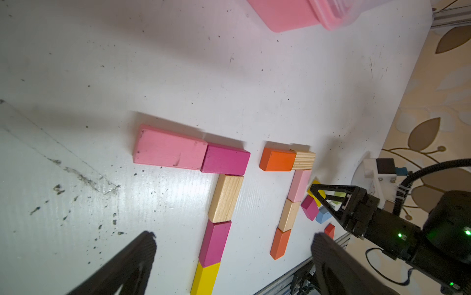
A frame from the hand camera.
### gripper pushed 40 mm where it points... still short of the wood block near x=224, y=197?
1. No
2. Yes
2

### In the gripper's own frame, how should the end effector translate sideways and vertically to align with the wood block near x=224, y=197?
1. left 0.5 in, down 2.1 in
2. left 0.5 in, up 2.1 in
1

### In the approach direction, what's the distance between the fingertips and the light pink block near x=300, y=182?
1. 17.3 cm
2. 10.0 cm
1

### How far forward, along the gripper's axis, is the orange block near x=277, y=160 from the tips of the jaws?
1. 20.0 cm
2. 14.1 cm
2

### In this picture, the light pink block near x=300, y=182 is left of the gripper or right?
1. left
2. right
2

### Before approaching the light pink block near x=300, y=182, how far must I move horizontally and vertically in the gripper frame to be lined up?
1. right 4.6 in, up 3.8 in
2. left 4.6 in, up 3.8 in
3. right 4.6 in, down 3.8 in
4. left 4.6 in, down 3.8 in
3

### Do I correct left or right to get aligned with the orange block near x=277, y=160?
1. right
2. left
1

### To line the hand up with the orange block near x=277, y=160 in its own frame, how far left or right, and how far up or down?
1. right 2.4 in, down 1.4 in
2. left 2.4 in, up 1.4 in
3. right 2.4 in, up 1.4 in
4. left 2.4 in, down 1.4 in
1

